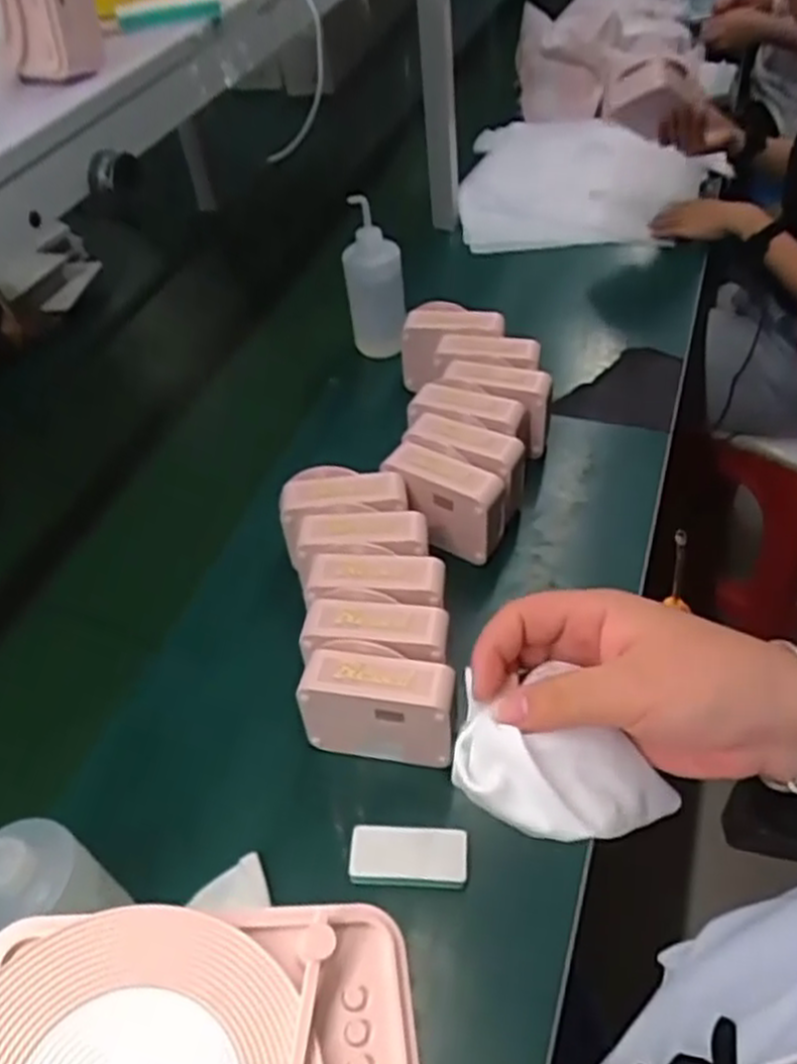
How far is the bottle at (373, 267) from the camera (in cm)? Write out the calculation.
Endpoints: (365, 196), (380, 359)
True span ≈ 21.6 cm
Span in pixels = √((380 - 365)² + (359 - 196)²) = 164 px
Focal length ≈ 810 px
Depth = focal length · true span / span in pixels = 810 · 21.6 / 164 = 106.7 cm
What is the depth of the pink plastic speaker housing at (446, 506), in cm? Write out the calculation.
Endpoints: (380, 468), (504, 522)
True span ≈ 14.2 cm
Span in pixels = √((504 - 380)² + (522 - 468)²) = 135 px
Depth = focal length · true span / span in pixels = 810 · 14.2 / 135 = 85.2 cm
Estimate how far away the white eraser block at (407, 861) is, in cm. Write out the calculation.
Endpoints: (349, 853), (467, 860)
True span ≈ 9.5 cm
Span in pixels = √((467 - 349)² + (860 - 853)²) = 118 px
Depth = focal length · true span / span in pixels = 810 · 9.5 / 118 = 65.2 cm
